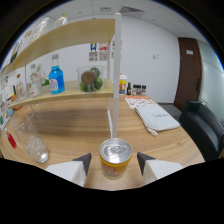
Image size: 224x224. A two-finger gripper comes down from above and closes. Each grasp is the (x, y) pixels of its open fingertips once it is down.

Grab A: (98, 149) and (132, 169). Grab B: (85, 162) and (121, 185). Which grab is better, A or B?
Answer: A

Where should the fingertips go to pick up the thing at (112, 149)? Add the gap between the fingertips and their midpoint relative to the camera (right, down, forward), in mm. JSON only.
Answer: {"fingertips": [[95, 156], [134, 159]], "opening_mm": 75, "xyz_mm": [6, 86, 146]}

